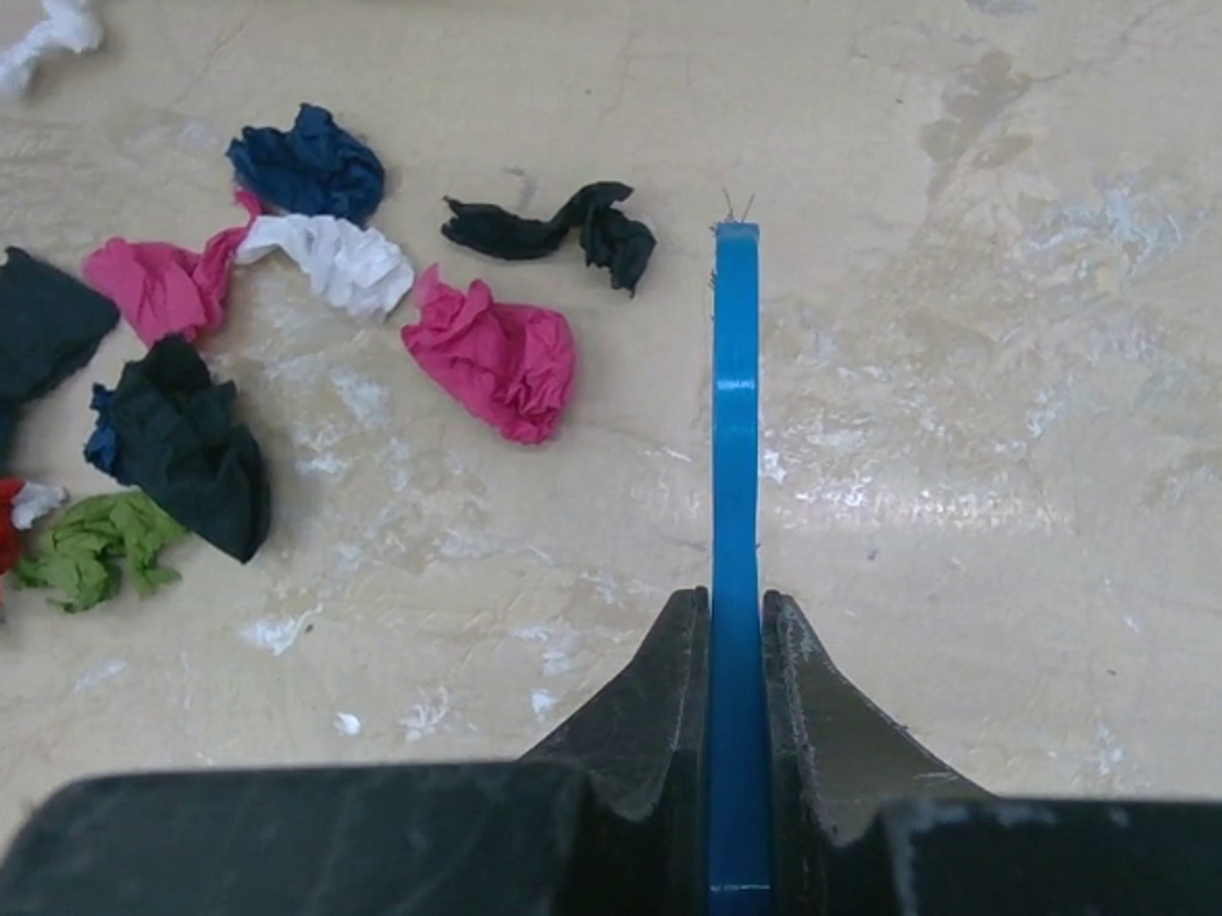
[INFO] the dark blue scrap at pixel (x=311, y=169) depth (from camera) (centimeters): 35.9
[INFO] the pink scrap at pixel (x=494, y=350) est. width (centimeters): 4.3
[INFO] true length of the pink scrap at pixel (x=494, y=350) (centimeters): 6.5
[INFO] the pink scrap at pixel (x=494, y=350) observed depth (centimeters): 34.2
